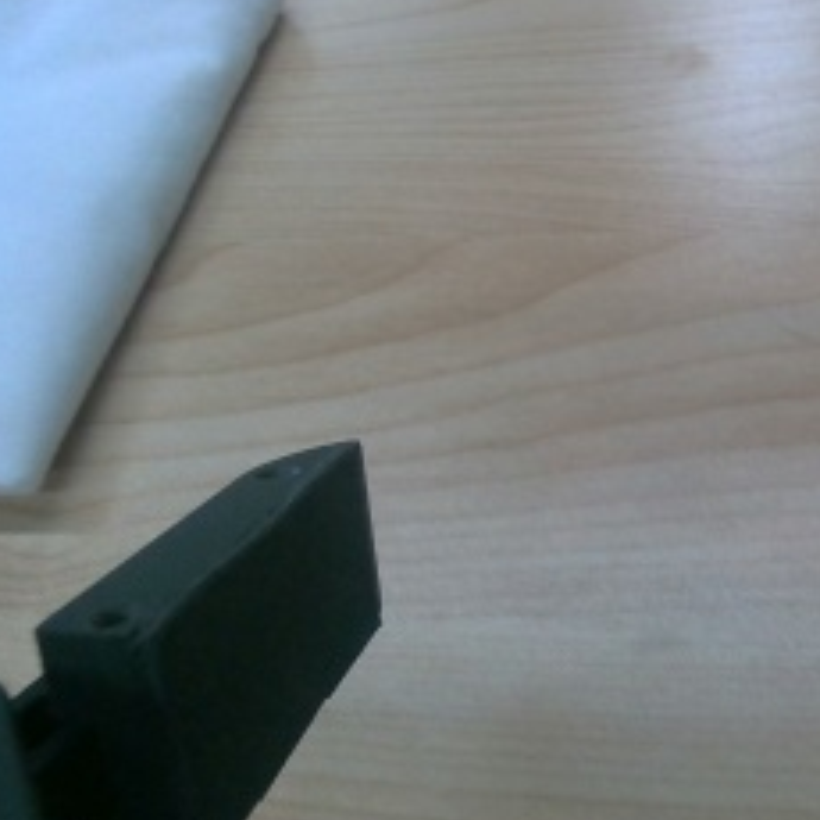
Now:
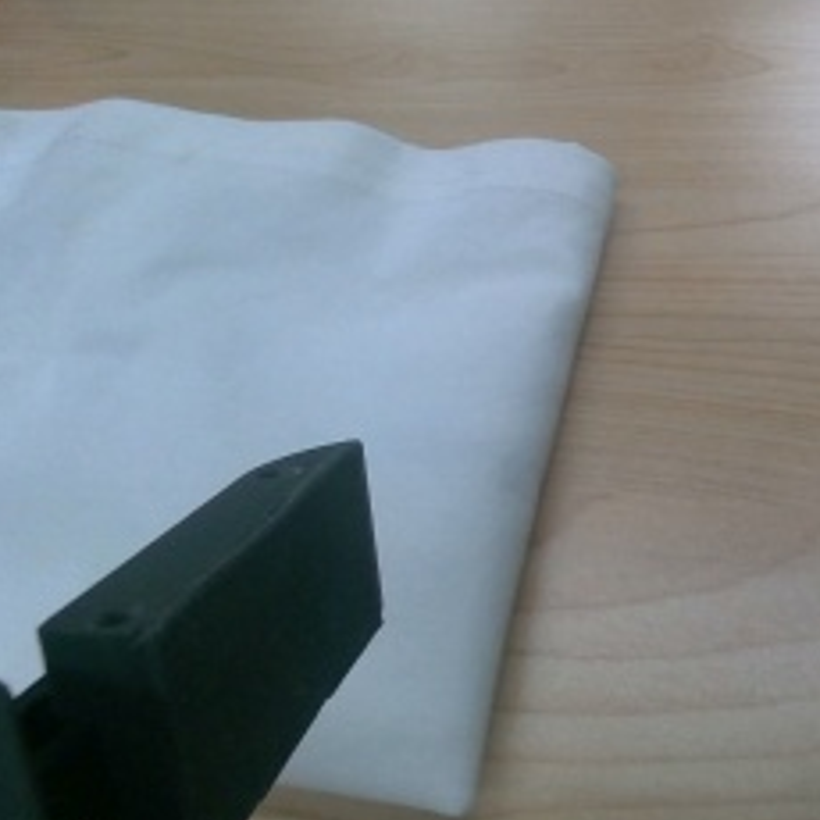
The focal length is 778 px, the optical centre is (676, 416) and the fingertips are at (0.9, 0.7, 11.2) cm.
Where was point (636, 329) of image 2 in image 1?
[290, 110]
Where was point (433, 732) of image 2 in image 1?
out of view
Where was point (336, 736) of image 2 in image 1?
out of view
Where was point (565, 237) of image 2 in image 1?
[211, 19]
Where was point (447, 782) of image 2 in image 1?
out of view
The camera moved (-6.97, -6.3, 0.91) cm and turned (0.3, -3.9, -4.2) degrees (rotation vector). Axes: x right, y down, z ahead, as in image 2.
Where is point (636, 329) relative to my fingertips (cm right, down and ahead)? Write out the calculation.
Same point in image 1: (290, 110)
Lens distortion: small
Without the rotation = (290, 110) rotated by (-0.3, 3.9, 4.2) degrees = (377, 99)
Shift in x = 377 - 636 = -259 px
Pixels from centre = 377 - 676 = -299 px
Depth = (focal length · move right - pixels from centre · move ahead) / shift = (778 · (-6.97) - (-299) · 0.91) / (-259) = (-5422.66 - (-272.09)) / (-259) = -5150.57 / (-259) = 19.9 cm
Right of the camera = (x - centre x) · depth / focal length = (636 - 676) · 19.9 / 778 = -1.0 cm
Down from the camera = (y - centre y) · depth / focal length = (329 - 416) · 19.9 / 778 = -2.2 cm
Offset = (right, down, depth) - fingertips = (-1.0, -2.2, 19.9) - (0.9, 0.7, 11.2) = (-1.9, -2.9, 8.7) cm
Would closing now pinch that exact spot? no
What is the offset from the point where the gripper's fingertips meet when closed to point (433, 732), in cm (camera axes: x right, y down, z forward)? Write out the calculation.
Same point in image 1: out of view, so can't triangulate
Estimated depth ≈ 14.0 cm
Right of the camera = (x - centre x) · depth / focal length = (433 - 676) · 14.0 / 778 = -4.4 cm
Down from the camera = (y - centre y) · depth / focal length = (732 - 416) · 14.0 / 778 = 5.7 cm
Offset = (right, down, depth) - fingertips = (-4.4, 5.7, 14.0) - (0.9, 0.7, 11.2) = (-5.3, 5.0, 2.8) cm
Would closing now pinch that exact spot? no
